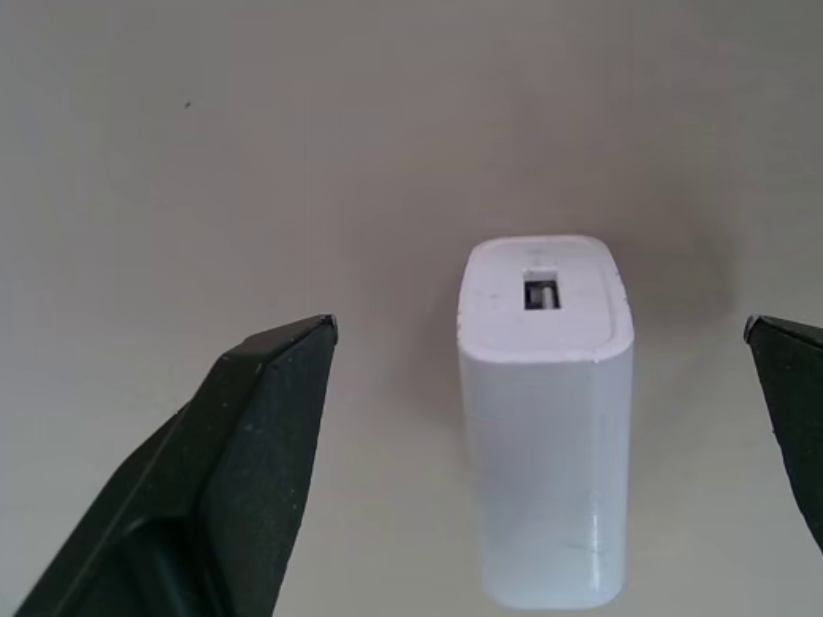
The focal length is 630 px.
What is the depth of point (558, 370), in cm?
8.6
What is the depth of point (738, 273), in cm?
11.2
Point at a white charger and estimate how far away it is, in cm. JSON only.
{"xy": [544, 414], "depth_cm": 8.9}
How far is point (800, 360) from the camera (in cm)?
8.6
